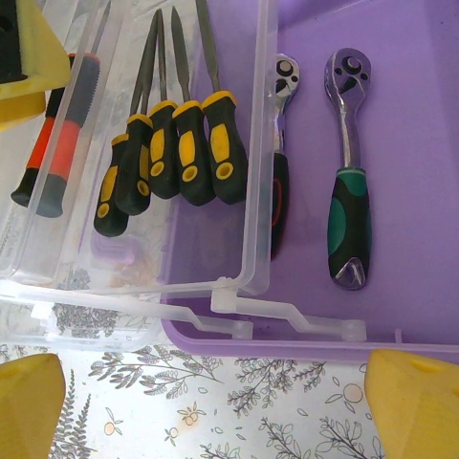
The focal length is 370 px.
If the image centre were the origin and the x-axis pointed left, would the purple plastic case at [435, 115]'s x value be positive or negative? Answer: negative
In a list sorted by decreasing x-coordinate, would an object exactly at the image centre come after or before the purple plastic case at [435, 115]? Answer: after
